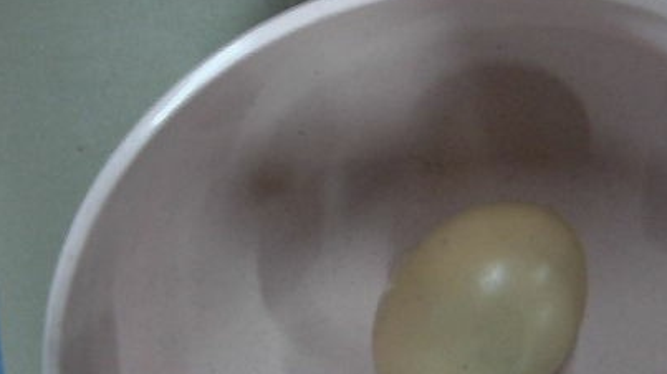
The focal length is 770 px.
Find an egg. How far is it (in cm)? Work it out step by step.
Location: (480, 313)
Endpoints: (376, 315), (583, 315)
Size in pixels = 583 - 376 = 207 px
Real size ≈ 4.7 cm
Depth = focal length · real size / size in pixels = 770 · 4.7 / 207 = 17.5 cm
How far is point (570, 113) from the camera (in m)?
0.177
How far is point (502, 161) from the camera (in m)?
0.188
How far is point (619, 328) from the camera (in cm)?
19.1
